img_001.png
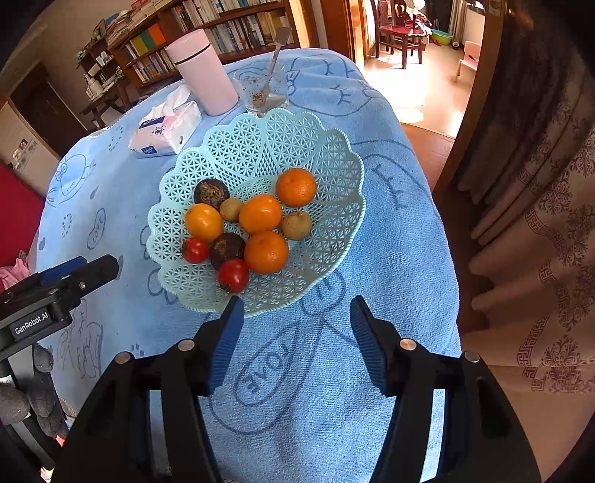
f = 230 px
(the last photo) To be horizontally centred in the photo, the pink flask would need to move right.
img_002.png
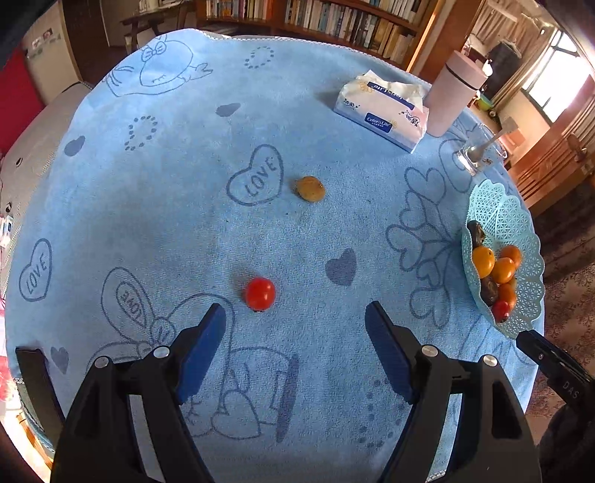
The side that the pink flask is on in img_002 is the right.
